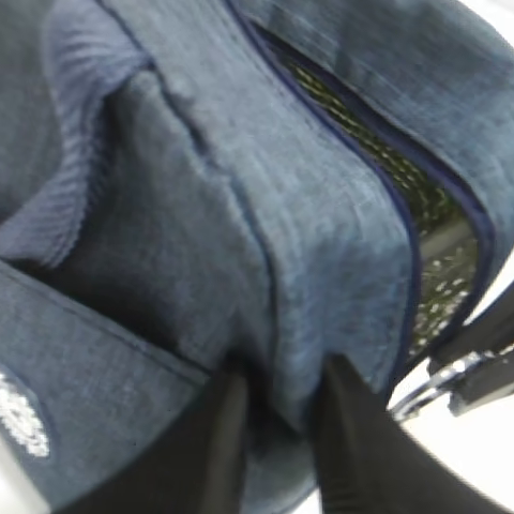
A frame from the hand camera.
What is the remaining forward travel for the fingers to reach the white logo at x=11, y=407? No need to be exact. 3 cm
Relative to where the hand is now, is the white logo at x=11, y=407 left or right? left
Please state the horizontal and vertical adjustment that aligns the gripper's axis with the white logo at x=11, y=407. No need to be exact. left 8 cm and down 3 cm
